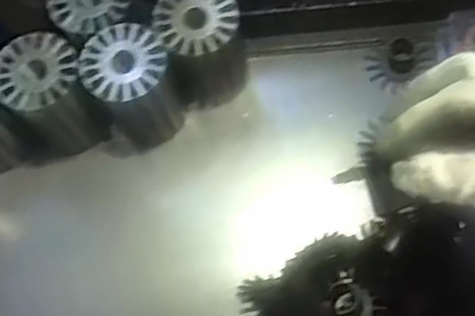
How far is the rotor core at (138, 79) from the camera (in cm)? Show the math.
Edge pixels: (100, 30), (172, 138)
Physical size ≈ 8.8 cm
Size in pixels = √((172 - 100)² + (138 - 30)²) = 130 px
Focal length ≈ 740 px
Distance = focal length · physical size / size in pixels = 740 · 8.8 / 130 = 50.1 cm
